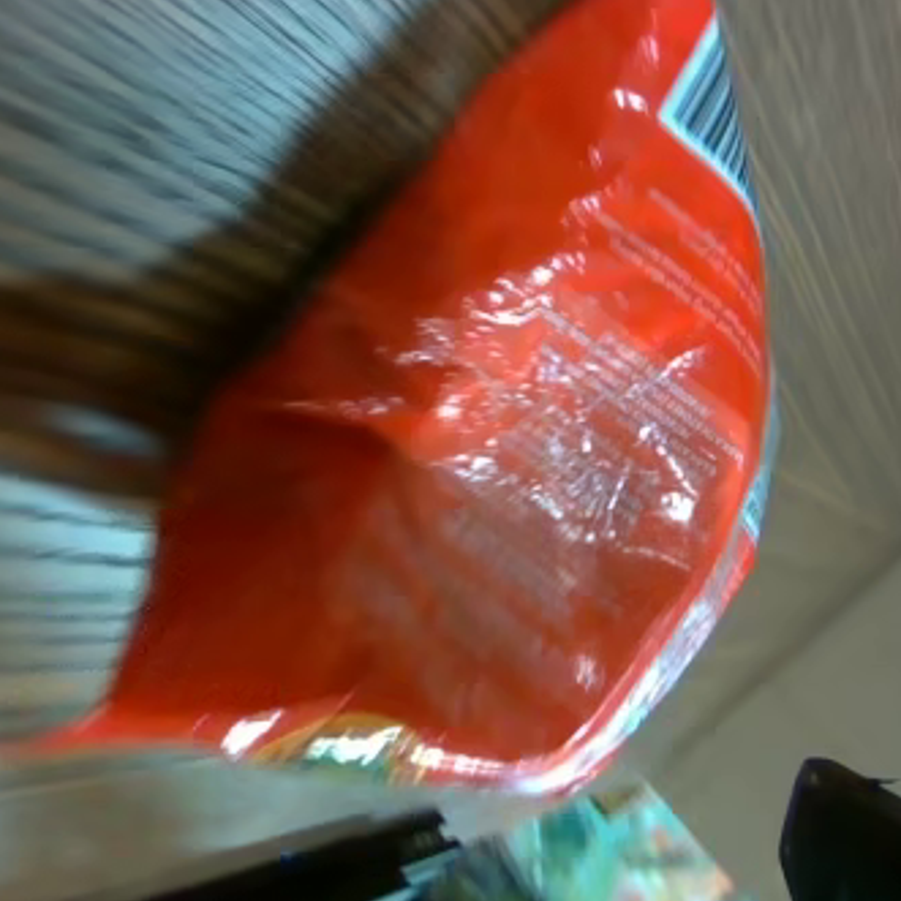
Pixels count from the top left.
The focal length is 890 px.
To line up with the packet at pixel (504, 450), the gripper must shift right.
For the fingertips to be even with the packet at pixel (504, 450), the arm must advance 3.8 cm.
